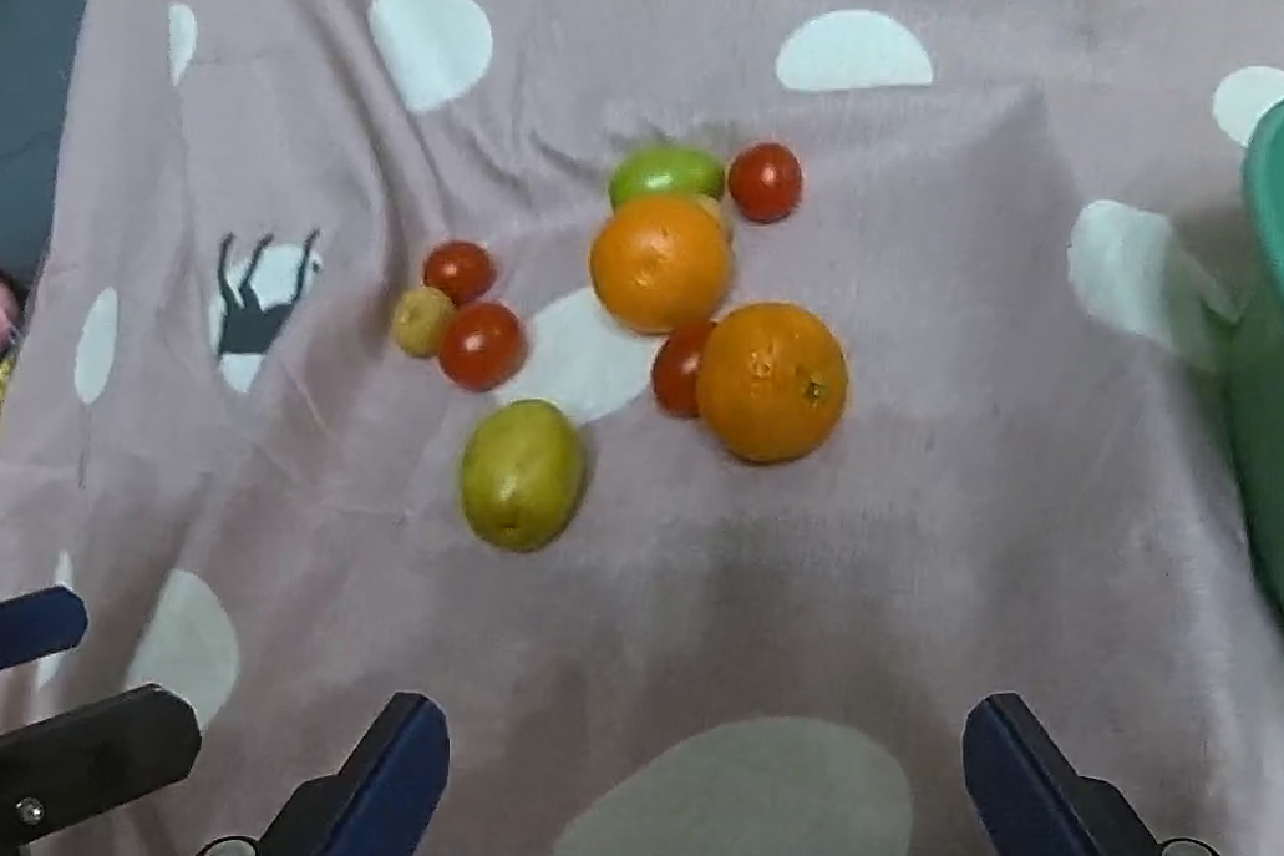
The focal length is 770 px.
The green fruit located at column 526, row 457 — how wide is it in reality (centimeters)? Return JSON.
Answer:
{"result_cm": 3.4}
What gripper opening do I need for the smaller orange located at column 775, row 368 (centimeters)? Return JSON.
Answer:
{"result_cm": 4.0}
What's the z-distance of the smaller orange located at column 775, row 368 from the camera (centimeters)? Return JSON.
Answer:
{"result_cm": 19.0}
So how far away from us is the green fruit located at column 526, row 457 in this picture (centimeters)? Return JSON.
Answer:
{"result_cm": 20.1}
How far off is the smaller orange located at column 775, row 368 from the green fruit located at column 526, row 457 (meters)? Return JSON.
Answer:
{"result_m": 0.070}
